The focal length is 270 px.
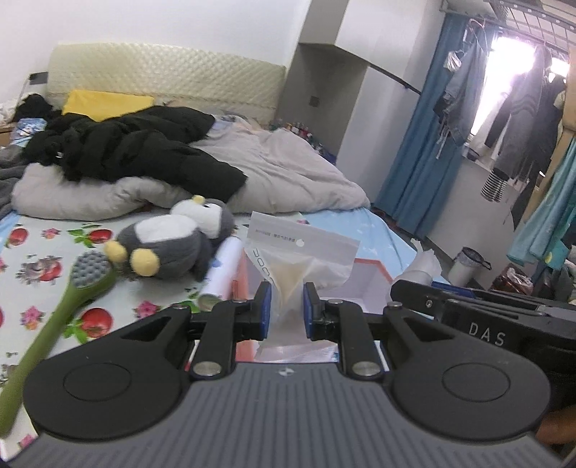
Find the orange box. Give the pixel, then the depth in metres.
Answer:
(370, 273), 0.590 metres

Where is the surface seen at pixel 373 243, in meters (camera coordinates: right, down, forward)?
(0.295, 0.062, 0.897)

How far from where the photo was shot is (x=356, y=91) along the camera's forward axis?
184.6cm

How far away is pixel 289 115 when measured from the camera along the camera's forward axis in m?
2.166

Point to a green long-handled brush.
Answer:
(61,317)

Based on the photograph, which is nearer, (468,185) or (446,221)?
(468,185)

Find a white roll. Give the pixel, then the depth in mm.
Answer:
(225, 273), 527 mm

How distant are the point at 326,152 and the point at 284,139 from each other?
0.851 meters

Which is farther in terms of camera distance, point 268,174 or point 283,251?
point 268,174

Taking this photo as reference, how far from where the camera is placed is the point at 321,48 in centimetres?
173.9

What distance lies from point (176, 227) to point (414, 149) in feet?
7.834

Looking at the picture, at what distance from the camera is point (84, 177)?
0.629 metres

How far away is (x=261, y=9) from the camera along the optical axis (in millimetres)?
1584

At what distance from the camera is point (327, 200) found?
3.293 feet

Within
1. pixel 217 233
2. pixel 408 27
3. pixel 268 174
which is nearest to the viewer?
pixel 217 233

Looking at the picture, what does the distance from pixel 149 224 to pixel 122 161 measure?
0.958 ft

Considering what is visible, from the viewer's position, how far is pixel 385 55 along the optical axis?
1.679m

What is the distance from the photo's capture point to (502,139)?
3.933 feet

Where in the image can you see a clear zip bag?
(298, 259)

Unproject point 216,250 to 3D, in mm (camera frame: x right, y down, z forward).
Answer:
(-166, 56, 610)

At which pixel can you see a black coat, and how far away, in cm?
(126,147), 65.4 cm

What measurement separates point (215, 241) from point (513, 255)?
4.186ft
